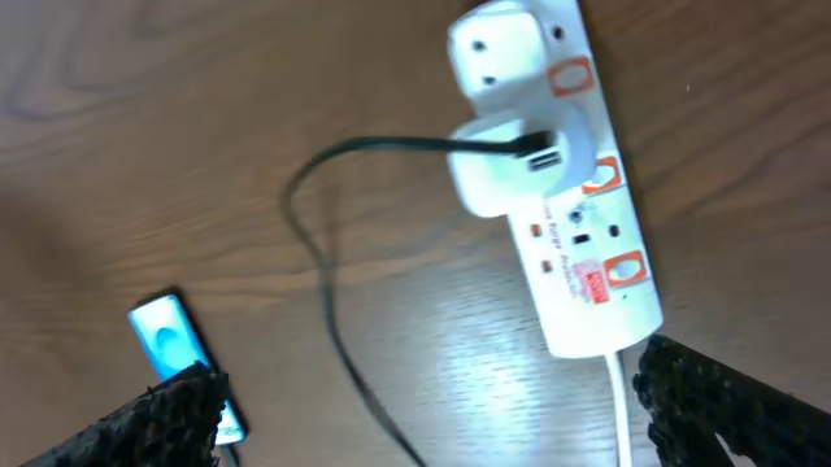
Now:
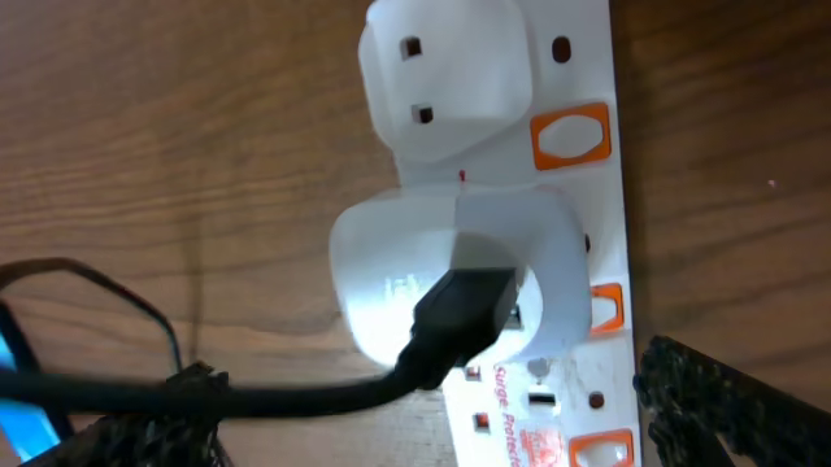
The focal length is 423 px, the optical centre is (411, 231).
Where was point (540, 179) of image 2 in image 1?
[558, 101]
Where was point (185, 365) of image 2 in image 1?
[325, 302]
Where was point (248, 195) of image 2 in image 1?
[371, 163]
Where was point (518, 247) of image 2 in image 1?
[553, 121]
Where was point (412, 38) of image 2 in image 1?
[477, 41]
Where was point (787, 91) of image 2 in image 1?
[682, 37]
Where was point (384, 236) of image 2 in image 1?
[484, 133]
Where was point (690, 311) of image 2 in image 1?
[662, 175]
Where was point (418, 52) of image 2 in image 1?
[483, 47]
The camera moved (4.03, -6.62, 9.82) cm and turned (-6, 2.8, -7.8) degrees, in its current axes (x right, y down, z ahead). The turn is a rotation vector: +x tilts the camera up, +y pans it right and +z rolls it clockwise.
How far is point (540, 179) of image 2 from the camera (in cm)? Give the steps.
In image 1: (558, 101)
Lens distortion: small
With the camera's turn undone = (558, 101) rotated by (6, -2.8, 7.8) degrees = (560, 74)
Parallax in y = 74 - 179 = -105 px
Pixels from centre = 74 - 231 = -157 px
Depth = (focal length * move down - pixels from centre * move ahead) / parallax = (423 * (-6.62) - (-157) * 9.82) / (-105) = (-2800.26 - (-1541.74)) / (-105) = -1258.52 / (-105) = 12.0 cm
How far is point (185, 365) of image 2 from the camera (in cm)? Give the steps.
In image 1: (325, 302)
Lens distortion: small
With the camera's turn undone = (325, 302) rotated by (6, -2.8, 7.8) degrees = (298, 244)
Parallax in y = 244 - 365 = -121 px
Pixels from centre = 244 - 231 = 13 px
Depth = (focal length * move down - pixels from centre * move ahead) / parallax = (423 * (-6.62) - 13 * 9.82) / (-121) = (-2800.26 - 127.66) / (-121) = -2927.92 / (-121) = 24.2 cm
